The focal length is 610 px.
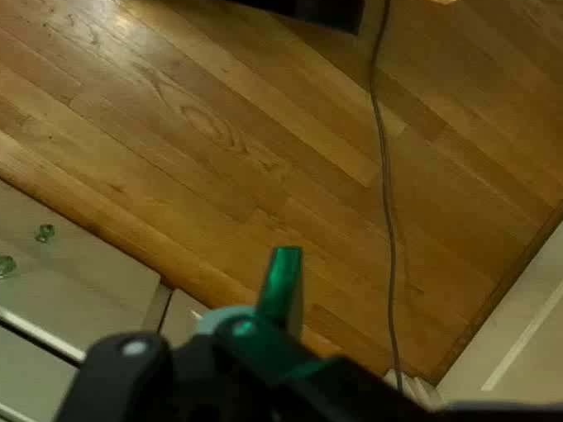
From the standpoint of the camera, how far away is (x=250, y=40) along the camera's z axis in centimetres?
125.1

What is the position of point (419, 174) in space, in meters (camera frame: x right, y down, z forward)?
(0.307, -0.081, 1.325)

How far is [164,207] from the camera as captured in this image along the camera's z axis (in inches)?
51.57

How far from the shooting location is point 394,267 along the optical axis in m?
1.37

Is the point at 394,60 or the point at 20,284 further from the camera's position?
the point at 394,60

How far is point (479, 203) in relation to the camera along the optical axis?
134.8cm

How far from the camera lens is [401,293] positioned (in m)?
1.38

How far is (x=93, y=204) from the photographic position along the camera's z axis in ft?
4.27

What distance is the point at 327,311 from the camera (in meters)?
1.38

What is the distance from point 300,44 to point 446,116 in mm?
351

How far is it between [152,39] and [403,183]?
1.972ft

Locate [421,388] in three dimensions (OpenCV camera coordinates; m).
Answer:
(0.323, 0.411, 1.377)

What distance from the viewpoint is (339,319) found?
4.554ft

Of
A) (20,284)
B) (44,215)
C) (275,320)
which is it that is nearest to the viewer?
(275,320)

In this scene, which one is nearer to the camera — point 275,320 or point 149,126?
point 275,320

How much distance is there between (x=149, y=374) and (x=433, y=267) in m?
1.33

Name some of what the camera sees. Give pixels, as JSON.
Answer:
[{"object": "dark cable", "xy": [385, 182]}]

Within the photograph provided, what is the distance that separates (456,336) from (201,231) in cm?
64.8
